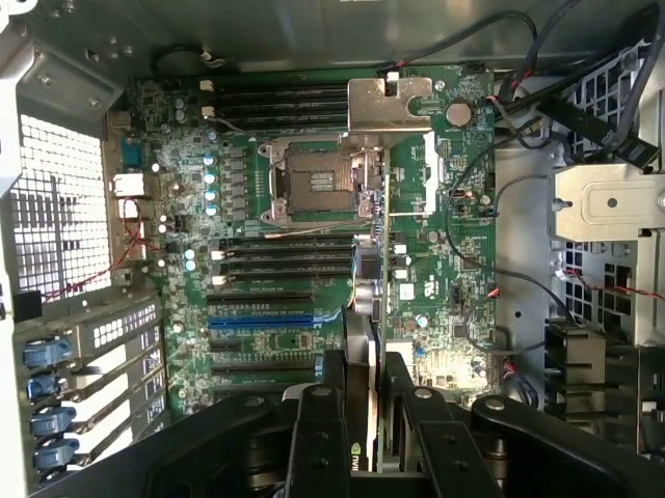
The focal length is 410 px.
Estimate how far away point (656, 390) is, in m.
0.263
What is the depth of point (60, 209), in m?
0.258
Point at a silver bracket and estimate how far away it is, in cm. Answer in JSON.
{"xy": [604, 202], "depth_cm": 25.0}
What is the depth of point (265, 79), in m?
0.334
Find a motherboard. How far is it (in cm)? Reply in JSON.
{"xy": [255, 210], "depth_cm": 34.2}
